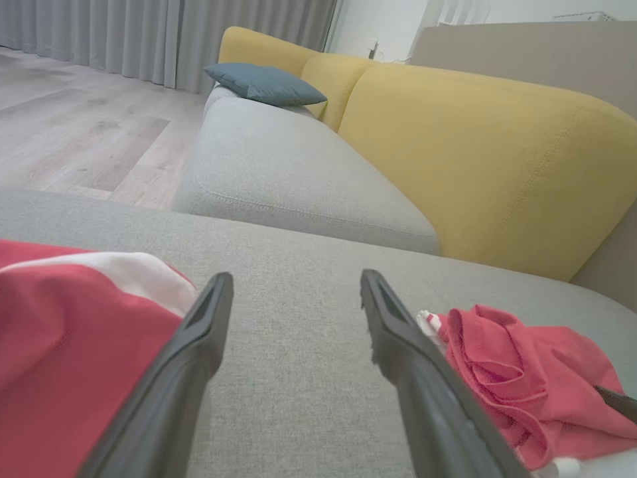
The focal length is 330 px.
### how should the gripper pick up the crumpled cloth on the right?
pinch a fold gently

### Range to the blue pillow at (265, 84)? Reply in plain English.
154.3 cm from the camera.

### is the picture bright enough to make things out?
yes, the lighting is soft and even, and things are easy to make out.

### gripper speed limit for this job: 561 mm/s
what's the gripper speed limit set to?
561 mm/s

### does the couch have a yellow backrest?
yes, the backrest is yellow.

